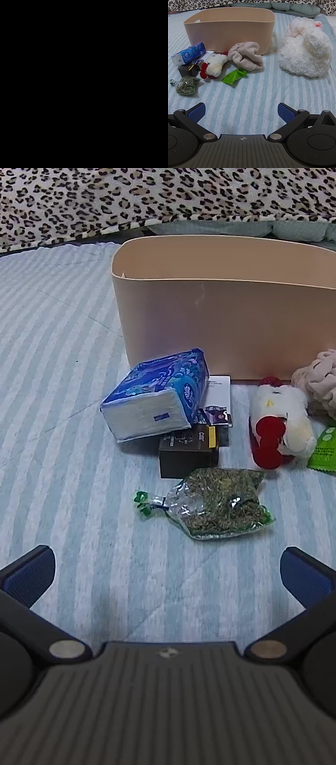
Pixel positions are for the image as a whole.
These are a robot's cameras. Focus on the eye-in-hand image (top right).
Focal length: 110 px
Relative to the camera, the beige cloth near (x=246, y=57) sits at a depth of 28.5 centimetres.
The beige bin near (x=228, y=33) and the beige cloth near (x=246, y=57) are 8.7 centimetres apart.
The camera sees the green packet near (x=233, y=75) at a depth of 26.9 centimetres.
